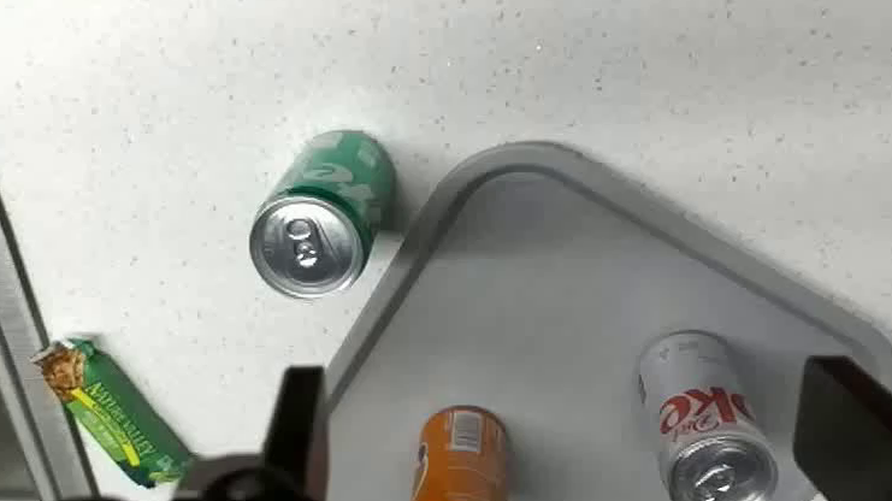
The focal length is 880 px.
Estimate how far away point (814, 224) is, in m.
0.487
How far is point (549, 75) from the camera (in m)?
0.465
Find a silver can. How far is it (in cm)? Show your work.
Location: (701, 414)
Endpoints: (659, 438), (753, 414)
Size in the image = √((753 − 659)² + (438 − 414)²) = 97 px
Real size ≈ 5.0 cm
Distance from the camera = focal length × real size / size in the image = 880 × 5.0 / 97 = 45.4 cm
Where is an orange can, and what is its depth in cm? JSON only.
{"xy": [464, 465], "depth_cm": 52.7}
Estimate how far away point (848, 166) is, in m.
0.470
